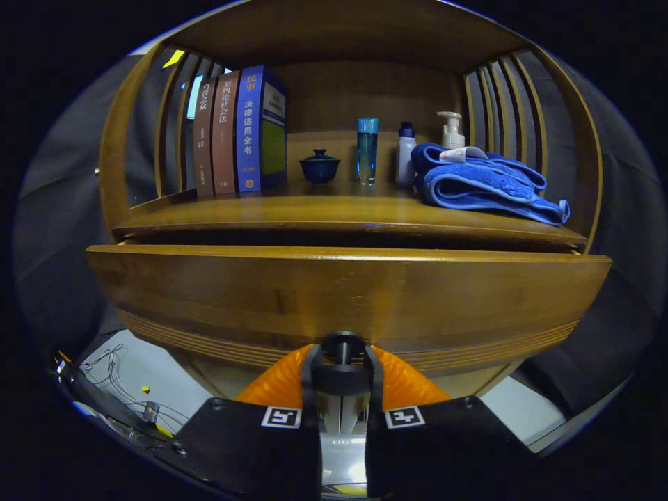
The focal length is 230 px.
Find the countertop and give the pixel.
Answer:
(339,209)

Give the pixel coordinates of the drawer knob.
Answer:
(342,346)

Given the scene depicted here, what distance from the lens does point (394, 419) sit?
0.06 m

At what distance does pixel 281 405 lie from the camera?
74mm

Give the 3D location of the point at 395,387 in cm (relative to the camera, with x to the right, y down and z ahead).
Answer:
(2.8, 7.3, 8.6)

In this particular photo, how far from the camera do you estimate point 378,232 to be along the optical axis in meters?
0.14

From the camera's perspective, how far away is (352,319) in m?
0.13

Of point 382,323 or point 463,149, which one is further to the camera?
point 463,149

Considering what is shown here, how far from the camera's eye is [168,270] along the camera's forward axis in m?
0.12

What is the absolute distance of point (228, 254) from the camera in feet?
0.38

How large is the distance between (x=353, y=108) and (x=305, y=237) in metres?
0.46

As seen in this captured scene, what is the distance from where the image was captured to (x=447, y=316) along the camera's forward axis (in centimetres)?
12.2

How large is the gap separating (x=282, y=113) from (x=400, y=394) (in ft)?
1.80

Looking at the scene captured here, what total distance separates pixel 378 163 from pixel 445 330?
0.46 metres

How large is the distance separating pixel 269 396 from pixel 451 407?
0.08m

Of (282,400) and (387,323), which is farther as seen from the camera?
(387,323)

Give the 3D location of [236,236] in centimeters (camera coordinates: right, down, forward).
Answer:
(-6.9, -1.1, 15.1)

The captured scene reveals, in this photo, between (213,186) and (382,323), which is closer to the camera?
(382,323)

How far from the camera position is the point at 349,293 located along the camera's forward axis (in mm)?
119
